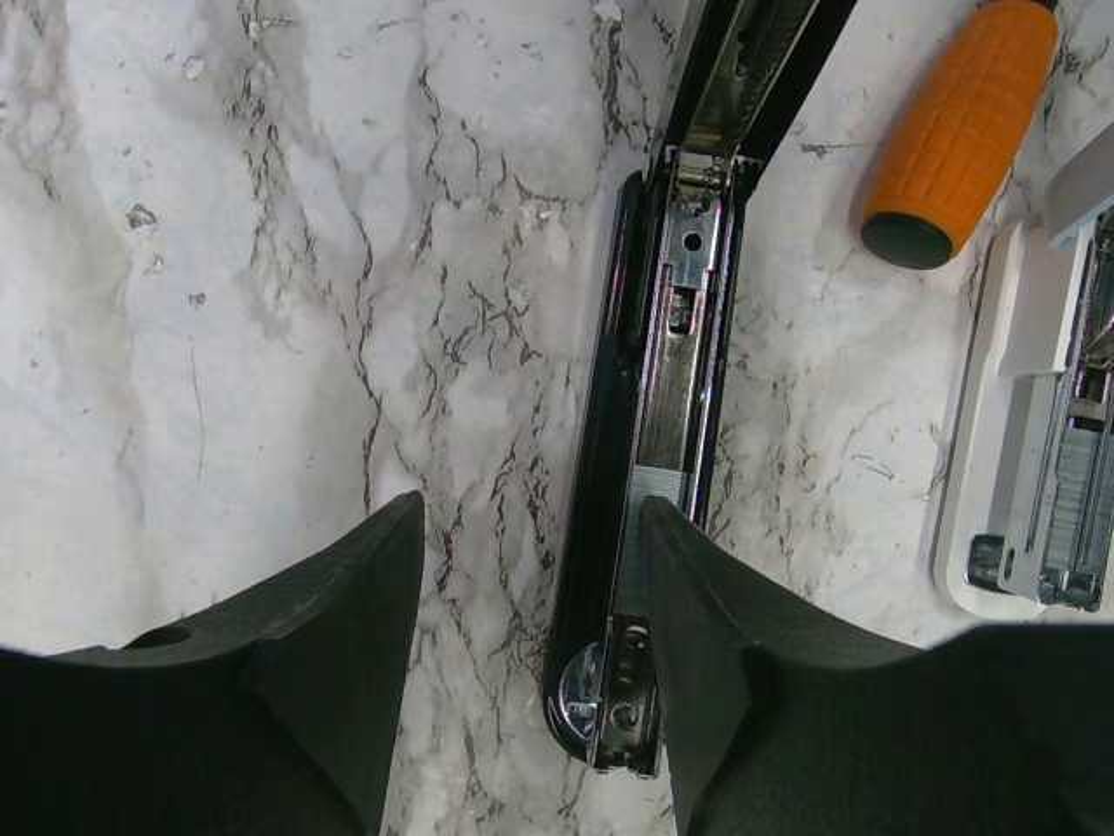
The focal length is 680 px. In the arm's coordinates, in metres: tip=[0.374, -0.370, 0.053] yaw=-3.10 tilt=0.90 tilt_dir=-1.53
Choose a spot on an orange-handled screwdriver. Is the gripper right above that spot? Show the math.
Orange-handled screwdriver: at (958, 114)
Where the gripper would land: (537, 500)
Error right in the image: about 0.098 m
Error up in the image: about 0.090 m
Image right, in the arm's axes = (cos(yaw), sin(yaw)) = (cos(-3.10), sin(-3.10)) = (-0.999, -0.042)
Image up, in the arm's axes = (-sin(yaw), cos(yaw)) = (0.042, -0.999)
Move = error right * image right + error up * image up = 0.098 * (-0.999, -0.042) + 0.090 * (0.042, -0.999) = (-0.094, -0.094) m
Goal = tip + move = (0.374, -0.370) + (-0.094, -0.094) = (0.280, -0.464) m
Distance to move = sqrt((-0.094)^2 + (-0.094)^2) = 0.133 m
Lined up (within 0.02 m)? 0.133 >= 0.02, so no
